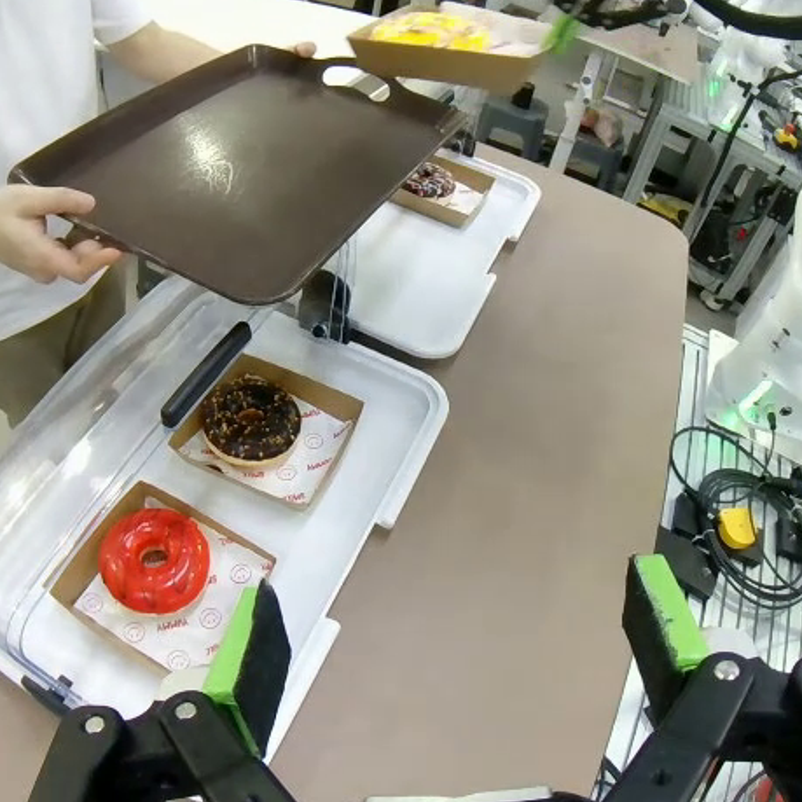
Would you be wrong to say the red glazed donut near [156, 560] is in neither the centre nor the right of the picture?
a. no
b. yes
a
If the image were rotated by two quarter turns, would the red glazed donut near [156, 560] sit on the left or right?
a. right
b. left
a
